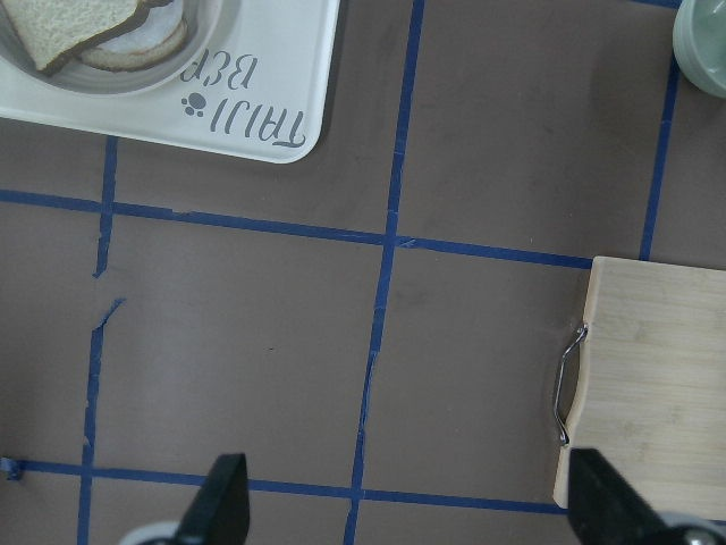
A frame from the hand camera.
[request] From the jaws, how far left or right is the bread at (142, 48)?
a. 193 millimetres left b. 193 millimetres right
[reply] a
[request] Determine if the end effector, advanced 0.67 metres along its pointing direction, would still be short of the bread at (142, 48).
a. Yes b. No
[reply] b
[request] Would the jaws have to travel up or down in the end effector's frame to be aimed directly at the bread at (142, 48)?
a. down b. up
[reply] b
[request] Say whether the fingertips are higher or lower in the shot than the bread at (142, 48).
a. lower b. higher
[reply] a
